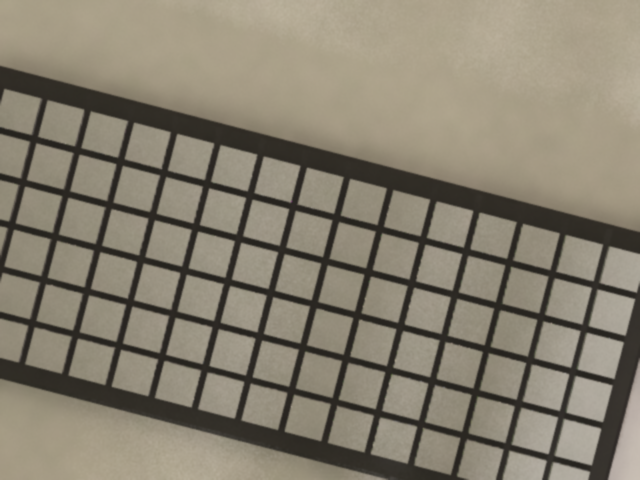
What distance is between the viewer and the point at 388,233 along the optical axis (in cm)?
59.7

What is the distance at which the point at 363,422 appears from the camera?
59.4cm

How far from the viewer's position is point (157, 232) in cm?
59.4

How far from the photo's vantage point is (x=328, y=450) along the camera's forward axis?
0.597 m

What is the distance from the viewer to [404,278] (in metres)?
0.597

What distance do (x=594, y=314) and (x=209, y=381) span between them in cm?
16.6

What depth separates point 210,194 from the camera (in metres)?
0.594

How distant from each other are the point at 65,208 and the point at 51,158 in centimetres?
2.2

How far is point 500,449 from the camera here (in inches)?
23.38

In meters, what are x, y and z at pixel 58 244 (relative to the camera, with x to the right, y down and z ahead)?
(-0.111, 0.002, 0.594)

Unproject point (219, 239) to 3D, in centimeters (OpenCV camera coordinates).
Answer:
(-4.3, 0.0, 59.4)

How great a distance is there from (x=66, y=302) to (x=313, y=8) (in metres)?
0.166

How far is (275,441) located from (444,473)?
0.241 ft

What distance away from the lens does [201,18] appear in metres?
0.611

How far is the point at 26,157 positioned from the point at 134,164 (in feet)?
0.151

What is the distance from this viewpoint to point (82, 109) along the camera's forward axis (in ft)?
1.948

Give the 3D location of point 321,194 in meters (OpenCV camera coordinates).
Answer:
(0.001, -0.019, 0.594)

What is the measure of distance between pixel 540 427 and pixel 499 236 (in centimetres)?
8.3
